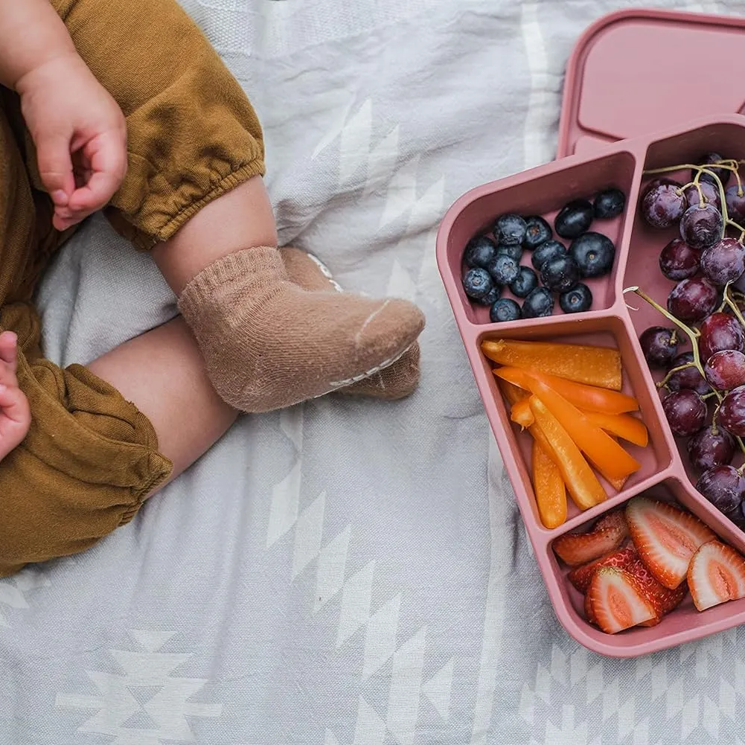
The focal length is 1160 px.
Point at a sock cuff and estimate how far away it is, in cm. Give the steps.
Pixel: (233, 274)
Opposite edges: (178, 299), (280, 254)
Apparent size = sqrt((280 - 178)^2 + (299 - 254)^2) = 111 px
Physical size ≈ 4.5 cm
Depth = focal length * physical size / apparent size = 1160 * 4.5 / 111 = 47.0 cm
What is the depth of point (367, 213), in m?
0.539
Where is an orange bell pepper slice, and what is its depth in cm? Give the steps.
Pixel: (580, 430)
Opposite edges: (501, 368), (628, 476)
Apparent size = sqrt((628 - 501)^2 + (476 - 368)^2) = 167 px
Physical size ≈ 7.0 cm
Depth = focal length * physical size / apparent size = 1160 * 7.0 / 167 = 48.6 cm
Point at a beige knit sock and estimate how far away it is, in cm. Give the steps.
Pixel: (289, 333)
Opposite edges: (184, 317), (407, 348)
Apparent size = sqrt((407 - 184)^2 + (348 - 317)^2) = 225 px
Physical size ≈ 9.1 cm
Depth = focal length * physical size / apparent size = 1160 * 9.1 / 225 = 46.9 cm
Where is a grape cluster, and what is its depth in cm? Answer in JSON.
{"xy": [737, 350], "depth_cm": 48.8}
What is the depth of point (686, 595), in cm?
49.9
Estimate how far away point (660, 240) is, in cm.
52.2
